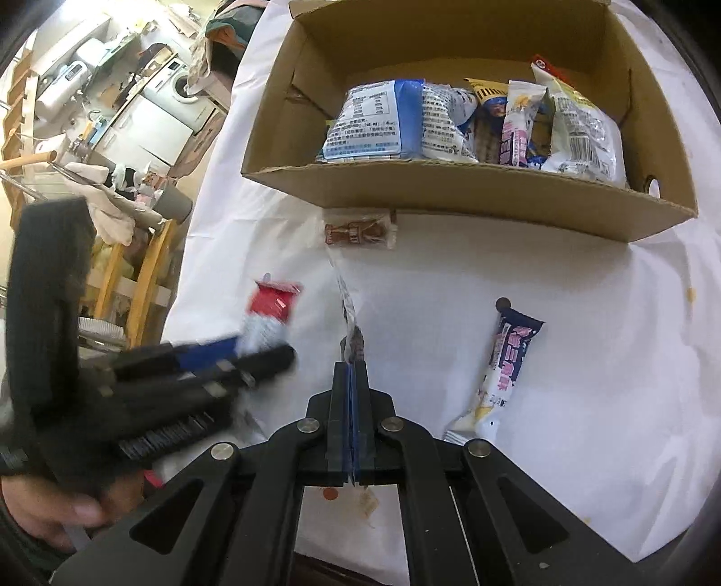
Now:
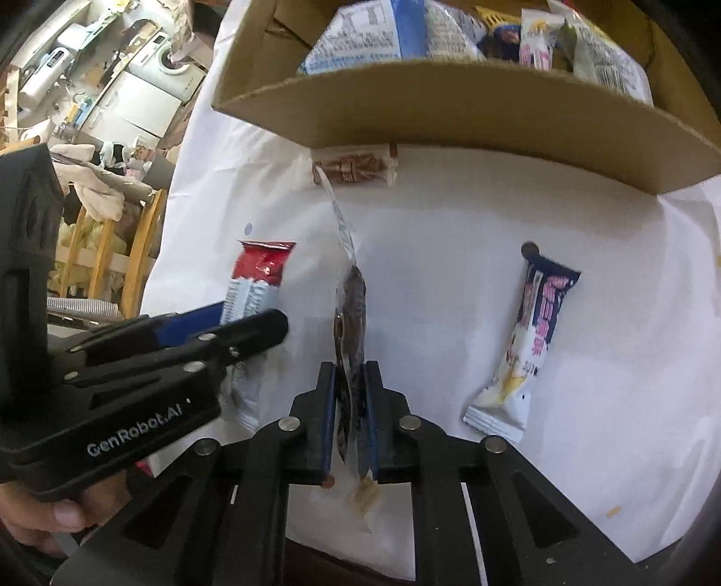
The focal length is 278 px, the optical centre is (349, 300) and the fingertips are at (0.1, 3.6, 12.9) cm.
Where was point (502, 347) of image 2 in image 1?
[476, 385]
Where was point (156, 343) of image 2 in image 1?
[178, 367]
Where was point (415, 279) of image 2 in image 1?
[406, 329]
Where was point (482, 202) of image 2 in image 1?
[465, 262]
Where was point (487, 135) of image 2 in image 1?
[471, 206]
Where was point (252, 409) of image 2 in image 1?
[262, 429]
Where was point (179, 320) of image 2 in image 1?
[198, 349]
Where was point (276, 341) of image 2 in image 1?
[284, 370]
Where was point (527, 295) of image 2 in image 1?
[497, 343]
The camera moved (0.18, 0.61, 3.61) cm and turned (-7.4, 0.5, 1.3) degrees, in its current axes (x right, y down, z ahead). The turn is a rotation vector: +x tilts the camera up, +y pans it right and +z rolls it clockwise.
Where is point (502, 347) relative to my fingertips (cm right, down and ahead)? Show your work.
Same point in image 1: (476, 385)
Lens distortion: large, but it has little effect on this depth
Corrected for the turn = (476, 385) rotated by (7.4, -0.5, -1.3) degrees = (471, 344)
Disparity in x = 471 − 502 = -31 px
Pixels from centre = 471 − 349 = 122 px
Depth = (focal length × move right − pixels from centre × move ahead) / disparity = (278 × 0.18 − 122 × 3.61) / (-31) = (50.04 − 440.42) / (-31) = -390.38 / (-31) = 12.6 cm
Right of the camera ≈ 7.9 cm
Down from the camera ≈ 2.4 cm
From the fingertips = (right, down, depth) − fingertips = (7.9, 2.4, 12.6) − (0.1, 3.6, 12.9) = (7.8, -1.2, -0.3) cm
Between the fingers? no
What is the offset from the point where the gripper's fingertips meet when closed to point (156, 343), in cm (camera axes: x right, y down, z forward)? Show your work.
Same point in image 1: (178, 367)
Lens distortion: too large to triangulate
Depth ≈ 12.4 cm
Right of the camera ≈ -10.6 cm
Down from the camera ≈ 2.3 cm
From the fingertips = (right, down, depth) − fingertips = (-10.6, 2.3, 12.4) − (0.1, 3.6, 12.9) = (-10.7, -1.3, -0.5) cm
Between the fingers? no
